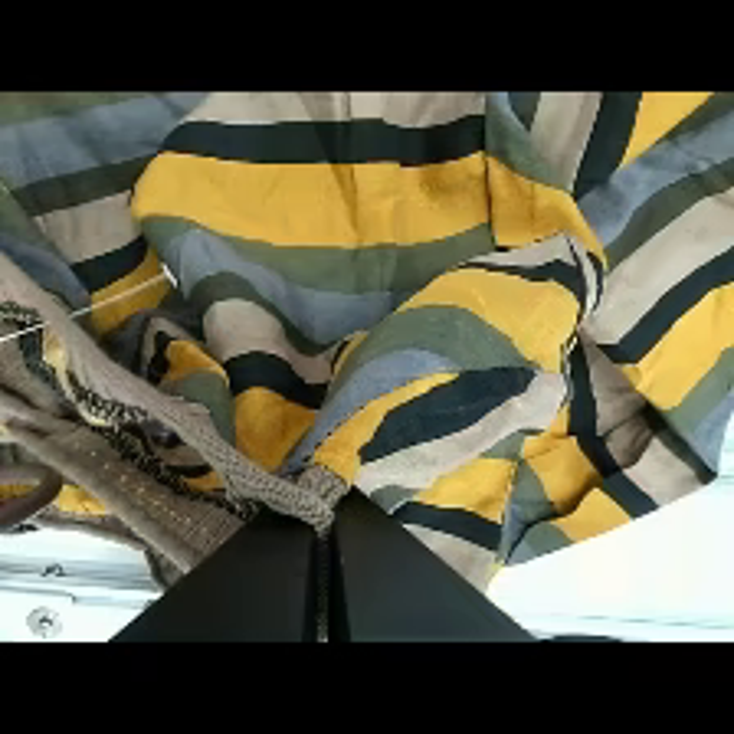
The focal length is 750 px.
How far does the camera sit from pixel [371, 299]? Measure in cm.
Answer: 32.5 cm
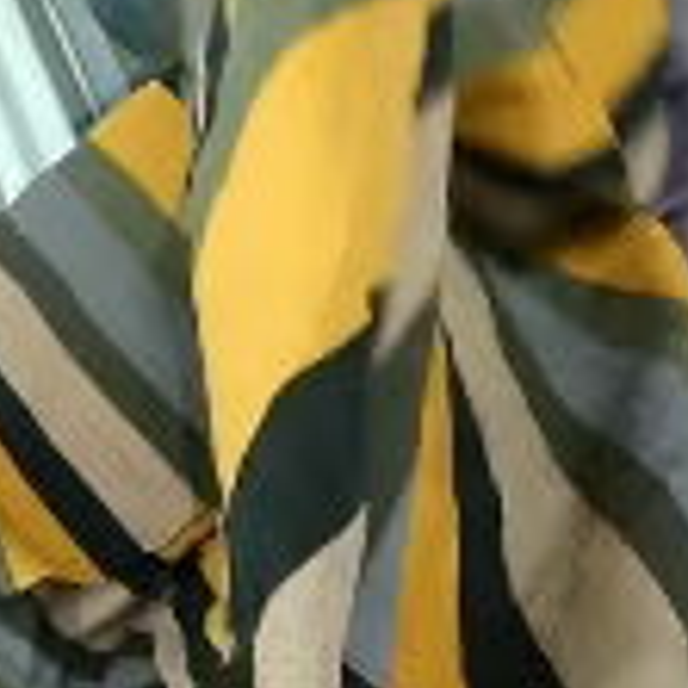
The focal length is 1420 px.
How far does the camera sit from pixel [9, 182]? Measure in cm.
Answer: 52.3 cm
